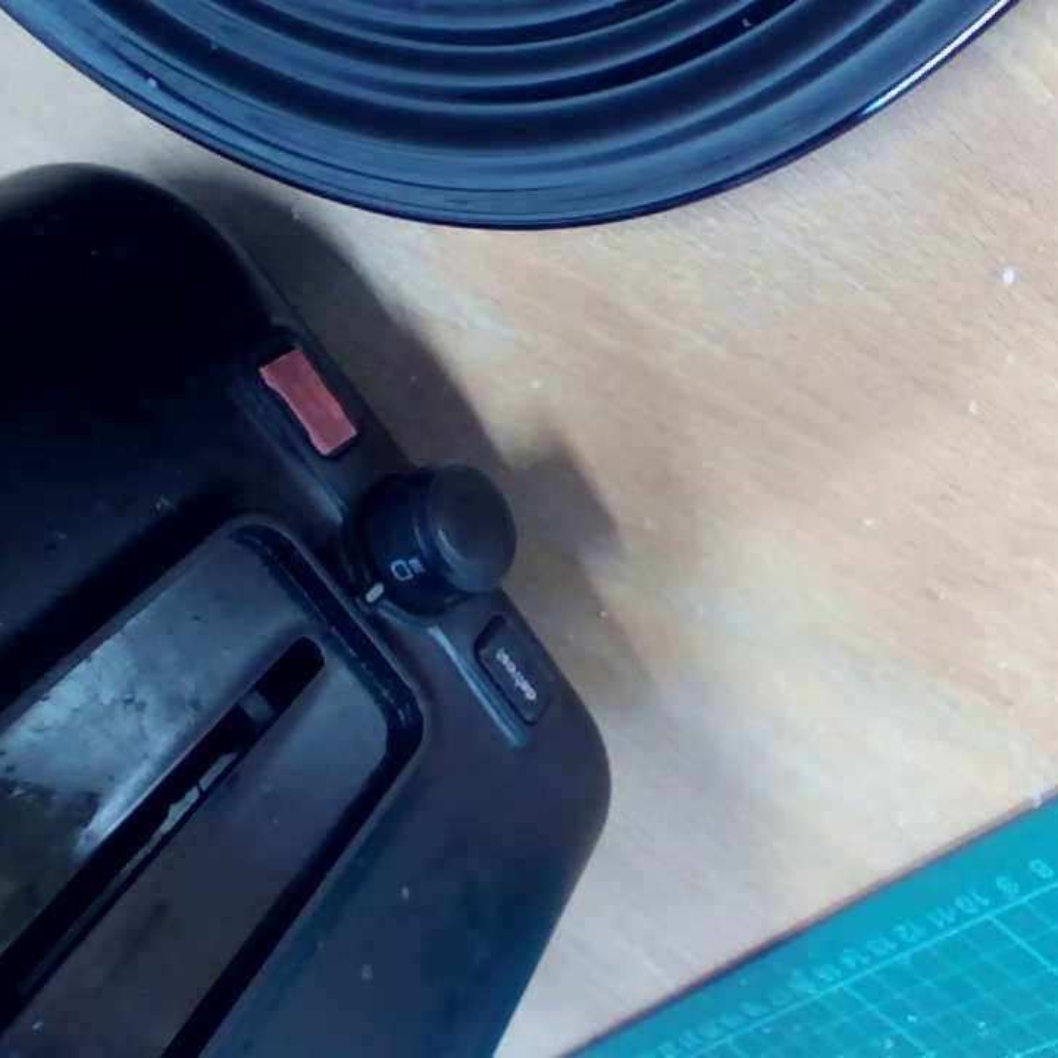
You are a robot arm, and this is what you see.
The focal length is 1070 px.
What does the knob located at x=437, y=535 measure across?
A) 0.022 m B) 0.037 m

B

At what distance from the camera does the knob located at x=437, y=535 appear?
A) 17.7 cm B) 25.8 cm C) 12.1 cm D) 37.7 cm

B

